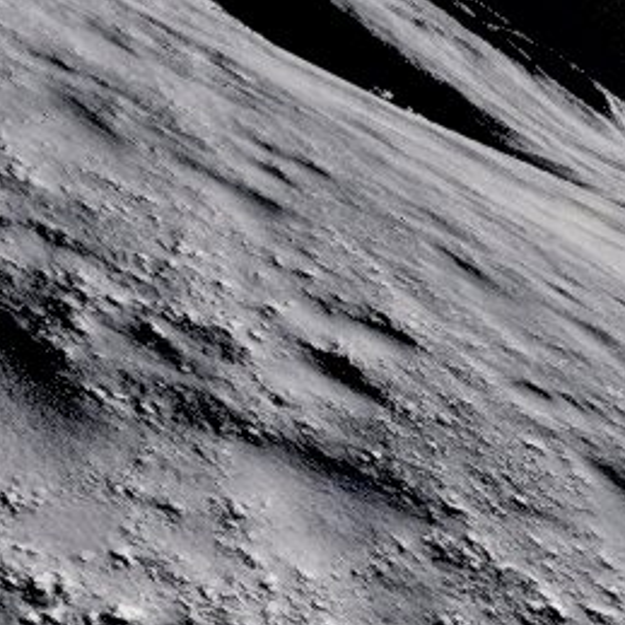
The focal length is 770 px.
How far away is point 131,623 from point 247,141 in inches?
287

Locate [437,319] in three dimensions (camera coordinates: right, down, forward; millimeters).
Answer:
(1147, 73, 6781)

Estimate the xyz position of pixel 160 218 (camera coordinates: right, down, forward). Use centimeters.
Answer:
(-105, -68, 616)

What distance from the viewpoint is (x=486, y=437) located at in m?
5.07

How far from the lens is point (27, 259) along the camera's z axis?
4765 millimetres

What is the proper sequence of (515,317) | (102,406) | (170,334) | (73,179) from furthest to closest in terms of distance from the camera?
(515,317)
(73,179)
(170,334)
(102,406)

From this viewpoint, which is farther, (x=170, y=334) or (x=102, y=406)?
(x=170, y=334)

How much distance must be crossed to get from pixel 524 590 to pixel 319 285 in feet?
10.5

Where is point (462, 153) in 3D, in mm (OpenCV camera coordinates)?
(10247, -10590, 51050)

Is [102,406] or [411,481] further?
[411,481]

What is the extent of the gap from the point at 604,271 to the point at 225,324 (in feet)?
32.6

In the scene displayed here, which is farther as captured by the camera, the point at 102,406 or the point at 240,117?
the point at 240,117

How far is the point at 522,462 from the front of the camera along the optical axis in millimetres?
4961

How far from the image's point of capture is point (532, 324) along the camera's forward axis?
791 centimetres

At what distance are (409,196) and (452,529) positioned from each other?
7.42 meters

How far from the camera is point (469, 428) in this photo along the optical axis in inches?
201

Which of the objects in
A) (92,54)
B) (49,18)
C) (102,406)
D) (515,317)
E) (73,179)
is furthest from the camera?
(49,18)

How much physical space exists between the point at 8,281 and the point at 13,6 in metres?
6.59

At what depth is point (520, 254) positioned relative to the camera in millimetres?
10869

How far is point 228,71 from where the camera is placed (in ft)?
45.0

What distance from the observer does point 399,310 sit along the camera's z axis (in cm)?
658

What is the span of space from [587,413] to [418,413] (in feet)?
6.83

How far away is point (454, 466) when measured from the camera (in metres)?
4.56
